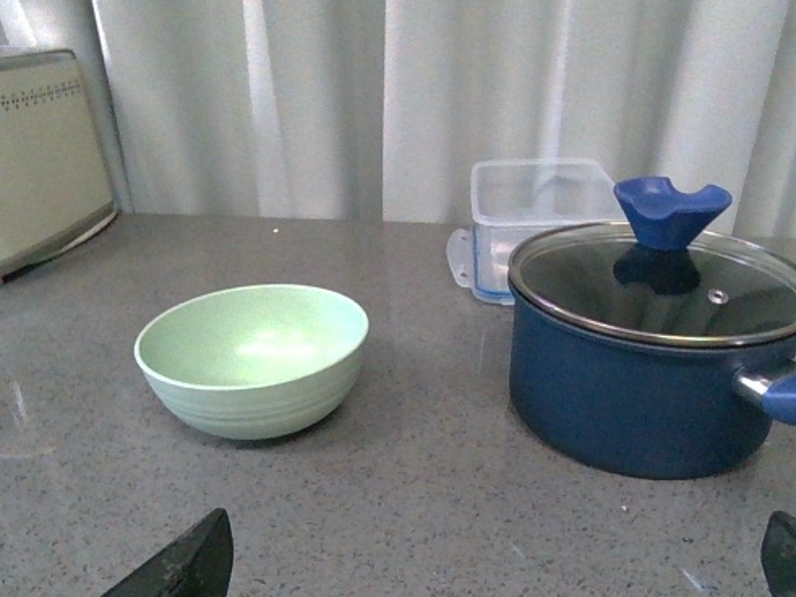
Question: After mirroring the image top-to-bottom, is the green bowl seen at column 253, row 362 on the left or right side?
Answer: Left

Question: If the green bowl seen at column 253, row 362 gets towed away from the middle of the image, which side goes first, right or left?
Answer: Left

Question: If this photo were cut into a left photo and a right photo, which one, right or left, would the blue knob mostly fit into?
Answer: Right

